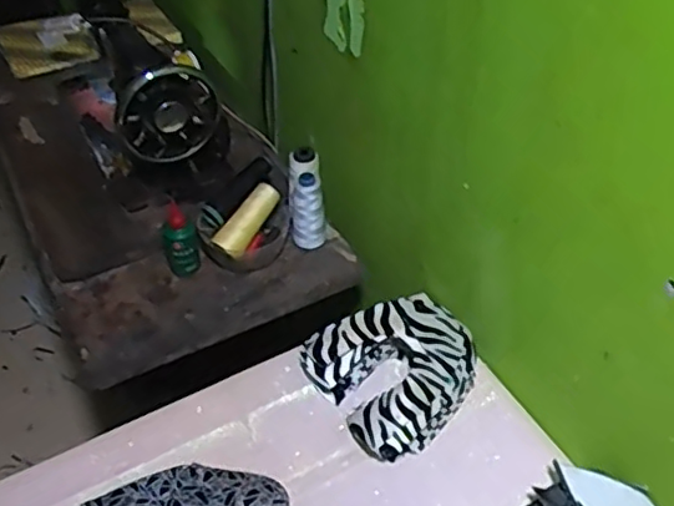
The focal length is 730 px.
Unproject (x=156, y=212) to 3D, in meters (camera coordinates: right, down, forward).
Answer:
(-0.270, -0.060, 1.095)

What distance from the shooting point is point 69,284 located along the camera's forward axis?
987 mm

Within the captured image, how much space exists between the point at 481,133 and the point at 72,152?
788mm

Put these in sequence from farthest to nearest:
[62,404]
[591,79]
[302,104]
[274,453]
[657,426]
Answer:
[62,404]
[302,104]
[274,453]
[657,426]
[591,79]

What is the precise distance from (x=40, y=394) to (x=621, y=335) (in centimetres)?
157.8

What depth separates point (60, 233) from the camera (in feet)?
3.65

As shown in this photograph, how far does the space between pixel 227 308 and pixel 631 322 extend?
52.2cm

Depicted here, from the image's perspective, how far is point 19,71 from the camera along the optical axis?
145.8 centimetres

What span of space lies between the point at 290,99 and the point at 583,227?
0.64m

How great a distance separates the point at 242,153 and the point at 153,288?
305 millimetres

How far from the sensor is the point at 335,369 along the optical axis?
824mm

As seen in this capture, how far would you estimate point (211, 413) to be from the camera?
0.83 m

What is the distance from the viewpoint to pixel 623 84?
556 millimetres

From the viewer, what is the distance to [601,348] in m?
0.68

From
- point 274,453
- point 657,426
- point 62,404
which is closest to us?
point 657,426

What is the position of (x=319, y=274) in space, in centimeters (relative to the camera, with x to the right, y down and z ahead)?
(-2.4, 3.1, 102.5)

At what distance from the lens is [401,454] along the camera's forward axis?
0.80 meters

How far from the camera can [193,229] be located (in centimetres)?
97.9

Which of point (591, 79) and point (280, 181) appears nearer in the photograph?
point (591, 79)

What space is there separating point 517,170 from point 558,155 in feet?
0.22

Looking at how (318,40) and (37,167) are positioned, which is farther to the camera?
(37,167)

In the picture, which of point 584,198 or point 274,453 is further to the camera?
point 274,453

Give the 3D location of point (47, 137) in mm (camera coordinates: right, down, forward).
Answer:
(-497, -198, 1261)
